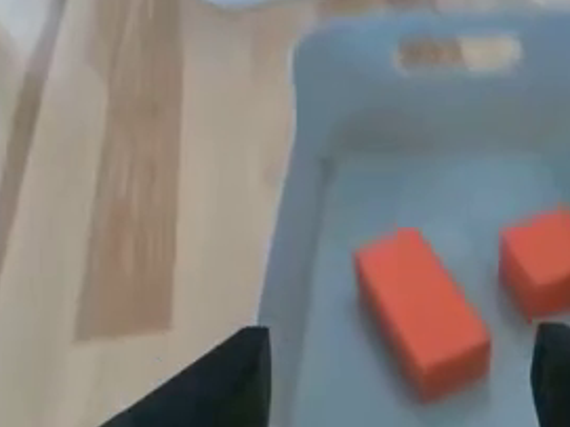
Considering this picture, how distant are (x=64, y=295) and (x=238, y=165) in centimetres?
10.9

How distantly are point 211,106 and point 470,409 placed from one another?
229 millimetres

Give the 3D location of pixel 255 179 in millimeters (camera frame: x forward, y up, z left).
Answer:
(357, 17, 14)

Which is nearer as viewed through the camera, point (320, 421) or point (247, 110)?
point (320, 421)

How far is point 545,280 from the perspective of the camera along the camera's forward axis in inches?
9.81

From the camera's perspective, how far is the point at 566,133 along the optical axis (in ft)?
1.00

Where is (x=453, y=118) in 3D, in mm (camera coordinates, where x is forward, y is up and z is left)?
(325, 45, -81)

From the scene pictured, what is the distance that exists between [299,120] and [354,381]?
0.12 metres

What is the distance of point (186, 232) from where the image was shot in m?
0.34

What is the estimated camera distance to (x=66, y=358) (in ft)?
1.01

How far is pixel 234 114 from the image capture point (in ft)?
1.29

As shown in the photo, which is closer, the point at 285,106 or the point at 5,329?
the point at 5,329

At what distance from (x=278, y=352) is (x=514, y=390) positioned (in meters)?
0.09

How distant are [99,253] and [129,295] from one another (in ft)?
0.11

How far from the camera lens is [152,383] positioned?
0.959ft

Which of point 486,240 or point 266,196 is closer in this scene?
point 486,240

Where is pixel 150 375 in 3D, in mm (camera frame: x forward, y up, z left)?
(295, -70, 57)

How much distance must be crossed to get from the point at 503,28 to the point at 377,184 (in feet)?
0.30

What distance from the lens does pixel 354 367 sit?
0.28 m

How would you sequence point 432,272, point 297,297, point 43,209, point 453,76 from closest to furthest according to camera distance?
1. point 432,272
2. point 297,297
3. point 453,76
4. point 43,209

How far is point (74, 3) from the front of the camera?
19.69 inches

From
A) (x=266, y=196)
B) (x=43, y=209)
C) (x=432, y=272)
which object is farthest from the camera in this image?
(x=43, y=209)

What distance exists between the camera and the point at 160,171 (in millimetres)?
374
